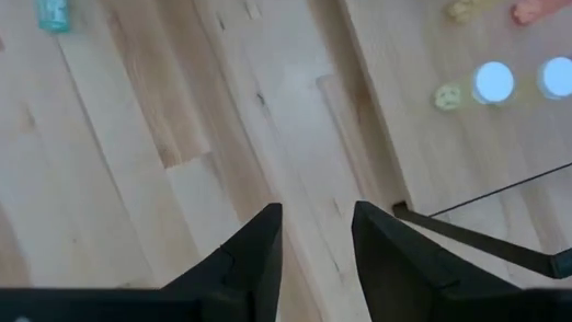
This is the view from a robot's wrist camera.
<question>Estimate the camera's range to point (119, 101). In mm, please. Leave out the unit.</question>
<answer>310</answer>
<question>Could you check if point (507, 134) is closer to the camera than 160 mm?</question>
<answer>Nope</answer>
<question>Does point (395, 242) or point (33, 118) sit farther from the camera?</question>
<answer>point (33, 118)</answer>
